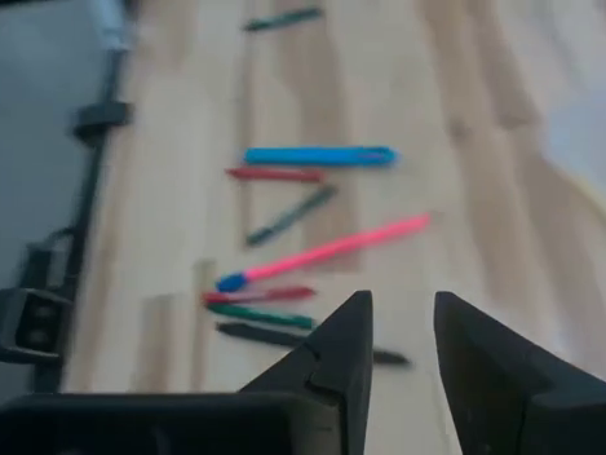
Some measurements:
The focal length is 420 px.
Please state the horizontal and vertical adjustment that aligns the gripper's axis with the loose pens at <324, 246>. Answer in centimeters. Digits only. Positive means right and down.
(-4.2, 7.0)
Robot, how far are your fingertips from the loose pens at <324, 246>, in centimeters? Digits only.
22.9
